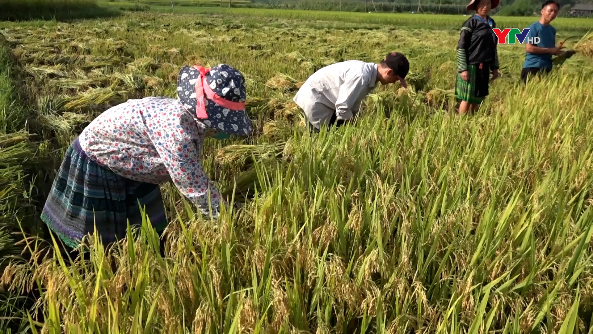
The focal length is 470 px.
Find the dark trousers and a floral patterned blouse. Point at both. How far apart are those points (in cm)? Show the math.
Dark trousers: at (329, 125), depth ≈ 325.5 cm
Floral patterned blouse: at (153, 147), depth ≈ 175.9 cm
Offset across the image ≈ 78.6 cm
Depth offset = 325.5 − 175.9 = 149.6 cm
Distance = √(offset across the image² + depth offset²) = √(78.6² + 149.6²) = 169.0 cm
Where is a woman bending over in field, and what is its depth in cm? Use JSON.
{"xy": [145, 157], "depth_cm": 176.7}
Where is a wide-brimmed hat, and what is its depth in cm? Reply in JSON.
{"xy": [215, 97], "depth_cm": 161.0}
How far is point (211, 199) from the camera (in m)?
1.653
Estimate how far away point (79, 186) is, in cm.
184.4
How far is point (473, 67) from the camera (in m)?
3.535
